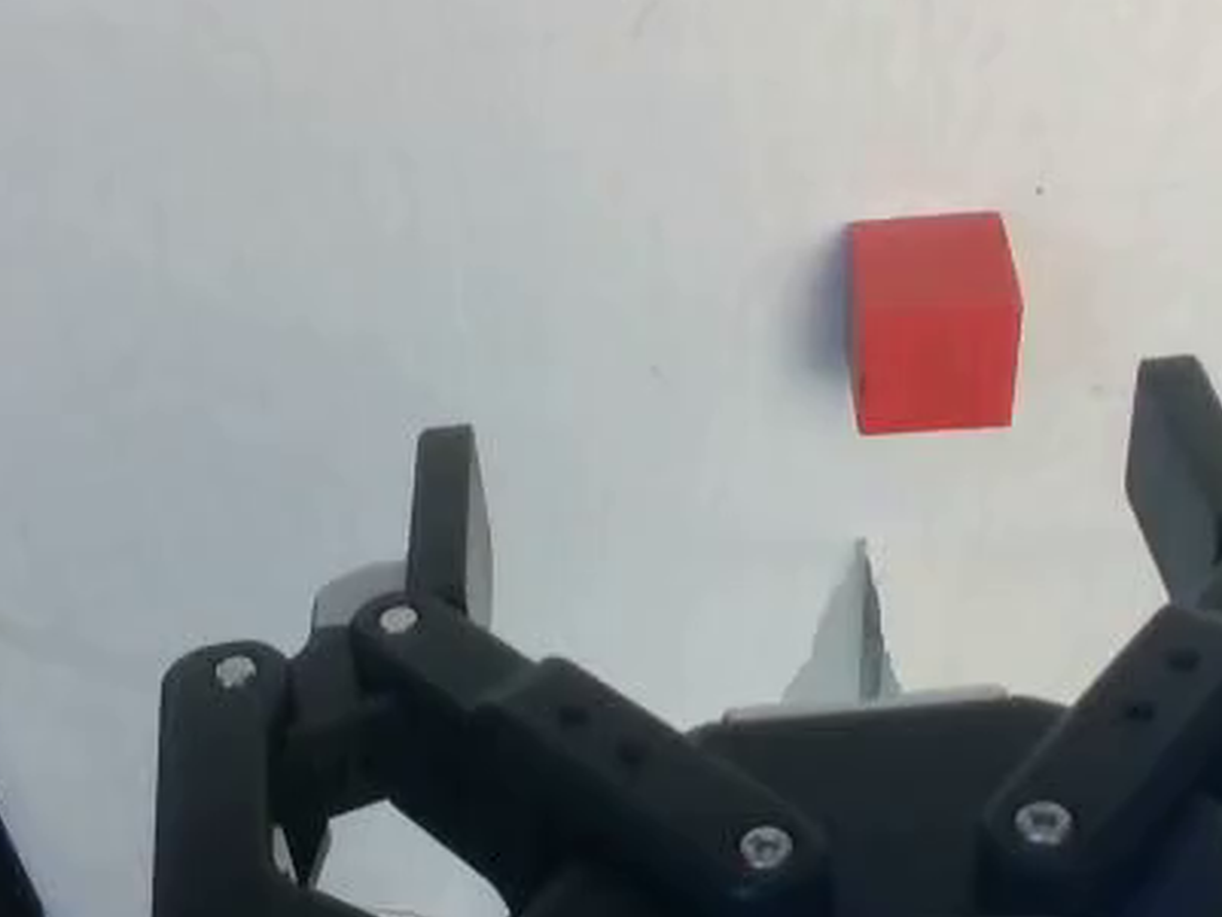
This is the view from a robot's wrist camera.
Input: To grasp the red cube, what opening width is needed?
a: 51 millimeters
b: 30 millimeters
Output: a
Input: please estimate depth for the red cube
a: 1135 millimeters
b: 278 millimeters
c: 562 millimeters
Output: c
